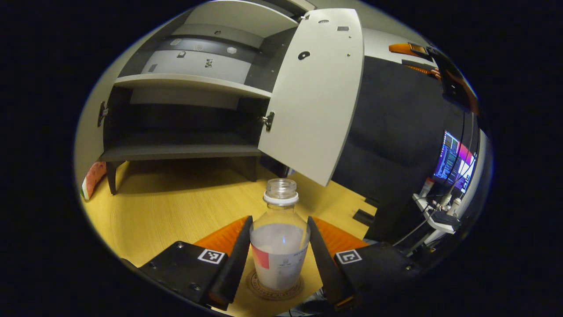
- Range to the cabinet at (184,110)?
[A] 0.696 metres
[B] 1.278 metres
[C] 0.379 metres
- C
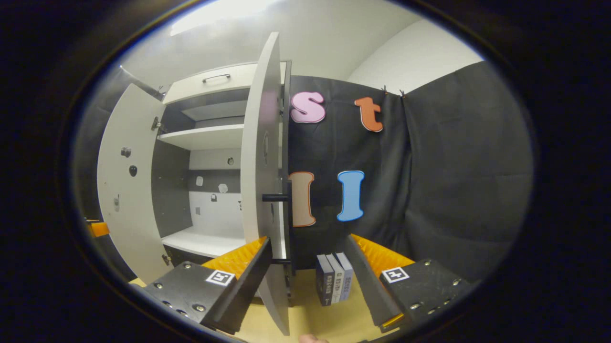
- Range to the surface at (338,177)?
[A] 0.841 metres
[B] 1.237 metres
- A
